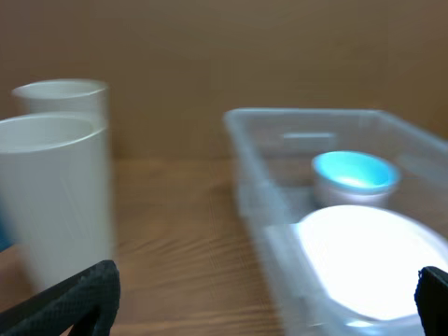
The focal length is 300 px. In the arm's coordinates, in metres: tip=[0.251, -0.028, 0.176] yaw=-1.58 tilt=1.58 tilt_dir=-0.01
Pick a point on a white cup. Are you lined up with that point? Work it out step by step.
White cup: pixel (39, 152)
Spot straight below the gripper: below the image
Gap right in the image ≈ -0.162 m
Gap up in the image ≈ 0.128 m
Image right, in the arm's axes = (cos(yaw), sin(yaw)) = (cos(-1.58), sin(-1.58)) = (-0.009, -1.000)
Image up, in the arm's axes = (-sin(yaw), cos(yaw)) = (1.000, -0.009)
Move = gap right × image right + gap up × image up = -0.162 × (-0.009, -1.000) + 0.128 × (1.000, -0.009) = (0.129, 0.161) m
Goal = tip + move = (0.251, -0.028) + (0.129, 0.161) = (0.380, 0.133) m
Distance to move = √(0.129² + 0.161²) = 0.206 m
Lined up (within 0.02 m)? 0.206 ≥ 0.02, so no
